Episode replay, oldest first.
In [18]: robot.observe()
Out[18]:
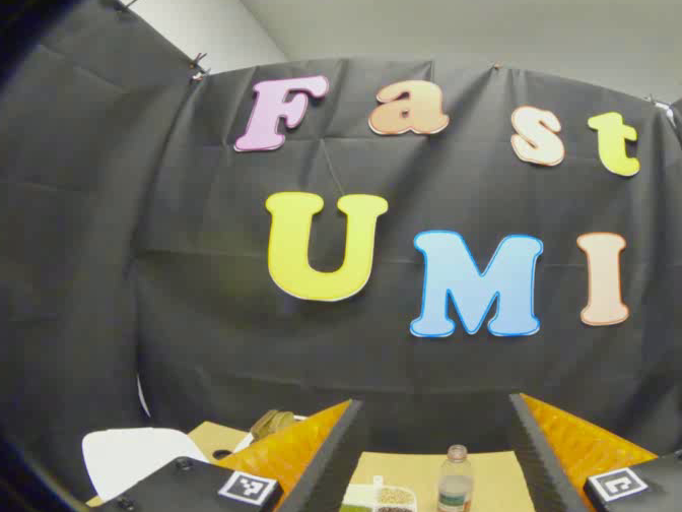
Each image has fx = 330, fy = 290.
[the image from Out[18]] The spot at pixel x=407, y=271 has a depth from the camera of 843 millimetres.
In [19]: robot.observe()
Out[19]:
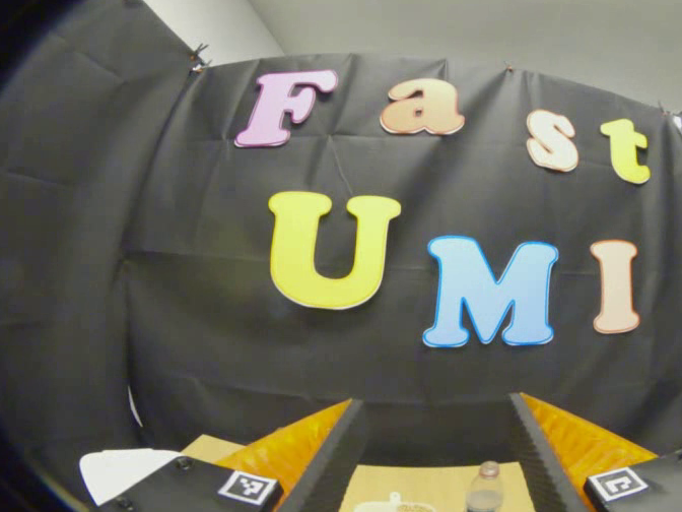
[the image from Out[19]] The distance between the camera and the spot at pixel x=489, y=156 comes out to 804 millimetres.
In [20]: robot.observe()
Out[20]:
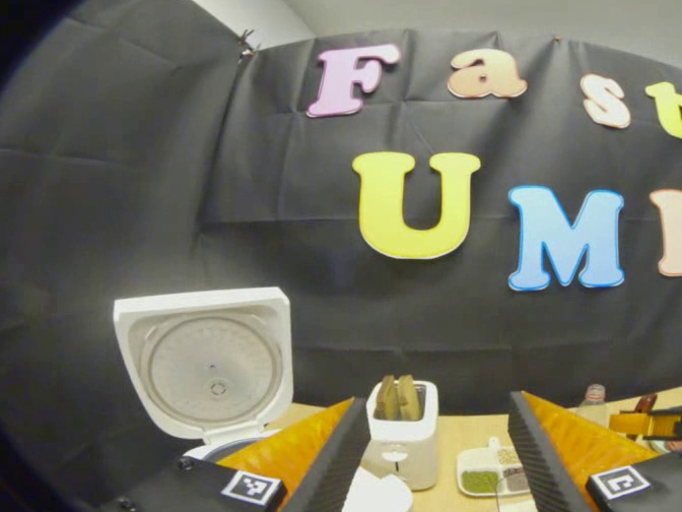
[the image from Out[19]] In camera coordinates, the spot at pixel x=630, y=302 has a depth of 612 millimetres.
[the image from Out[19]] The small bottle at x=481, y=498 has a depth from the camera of 338 millimetres.
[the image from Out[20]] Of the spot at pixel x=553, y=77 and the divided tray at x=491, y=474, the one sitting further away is the spot at pixel x=553, y=77.
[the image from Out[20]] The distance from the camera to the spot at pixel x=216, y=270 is 979 millimetres.
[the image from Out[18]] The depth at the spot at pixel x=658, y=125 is 555 millimetres.
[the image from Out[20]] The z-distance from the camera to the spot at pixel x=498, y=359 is 768 millimetres.
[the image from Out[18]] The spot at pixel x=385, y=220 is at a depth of 874 millimetres.
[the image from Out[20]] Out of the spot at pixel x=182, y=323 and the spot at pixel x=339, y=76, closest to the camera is the spot at pixel x=182, y=323.
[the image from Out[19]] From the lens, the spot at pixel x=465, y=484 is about 546 millimetres away.
